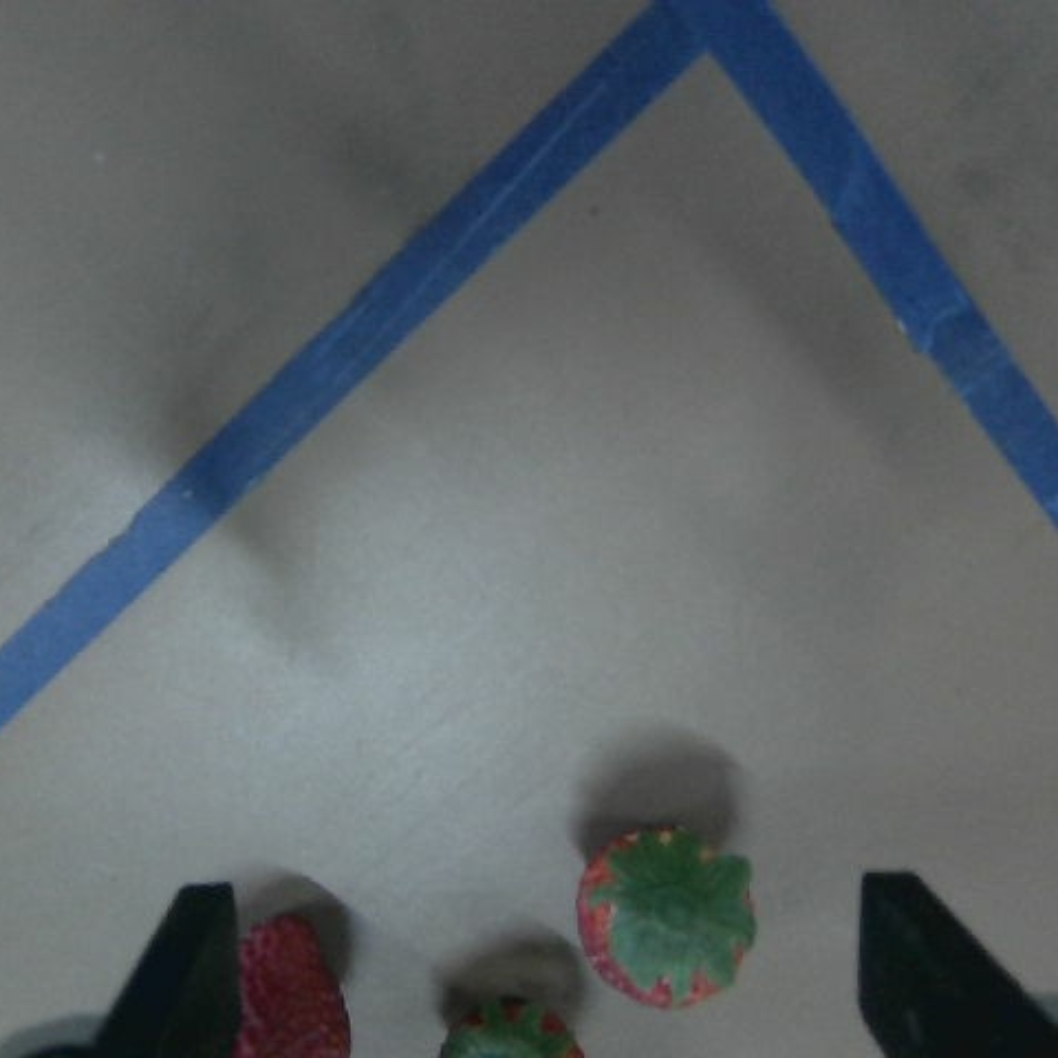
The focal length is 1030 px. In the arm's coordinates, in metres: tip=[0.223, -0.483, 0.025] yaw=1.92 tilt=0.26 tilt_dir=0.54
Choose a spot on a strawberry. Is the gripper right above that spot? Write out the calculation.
Strawberry: pixel (664, 913)
Going straight down, the gripper lands at: (522, 787)
Offset right in the image ~ 0.021 m
Offset up in the image ~ -0.010 m
Image right, in the arm's axes = (cos(yaw), sin(yaw)) = (cos(1.92), sin(1.92)) = (-0.342, 0.940)
Image up, in the arm's axes = (-sin(yaw), cos(yaw)) = (-0.940, -0.342)
Move = offset right * image right + offset up * image up = 0.021 * (-0.342, 0.940) + (-0.010) * (-0.940, -0.342) = (0.002, 0.023) m
New position = tip + move = (0.223, -0.483) + (0.002, 0.023) = (0.225, -0.460) m
Distance to move = sqrt(0.002**2 + 0.023**2) = 0.023 m
Lined up (within 0.02 m)? 0.023 >= 0.02, so no
